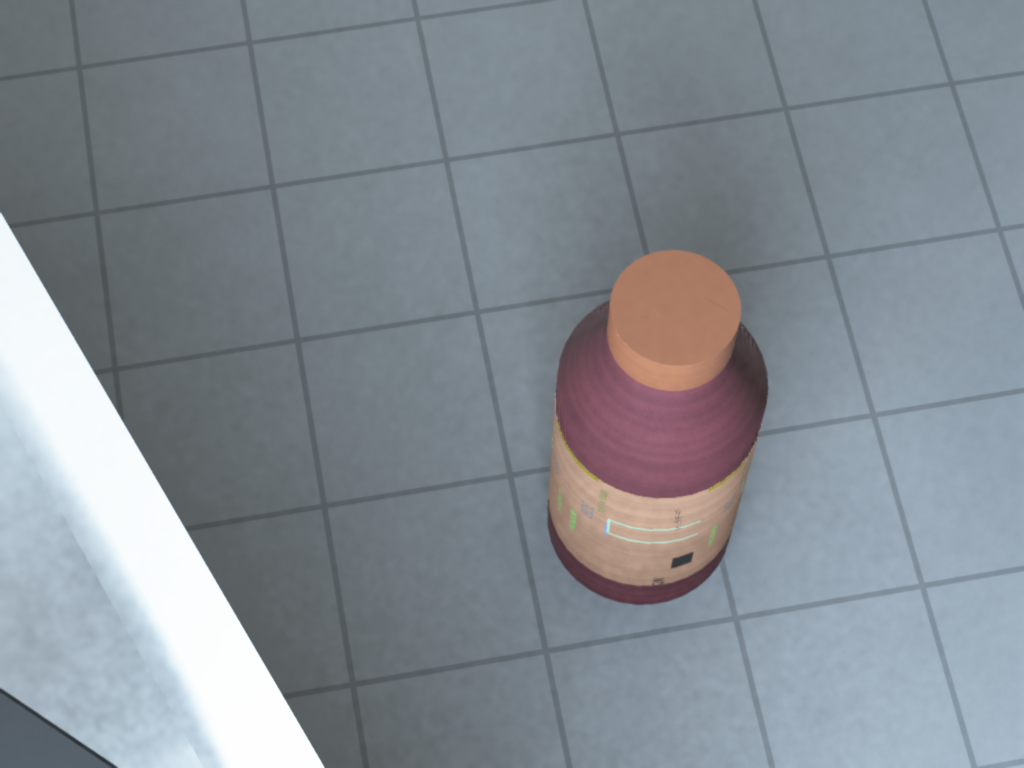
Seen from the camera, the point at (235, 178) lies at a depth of 66 cm.
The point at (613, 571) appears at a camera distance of 58 cm.
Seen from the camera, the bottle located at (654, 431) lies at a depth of 51 cm.
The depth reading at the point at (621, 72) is 67 cm.
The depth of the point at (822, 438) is 62 cm.
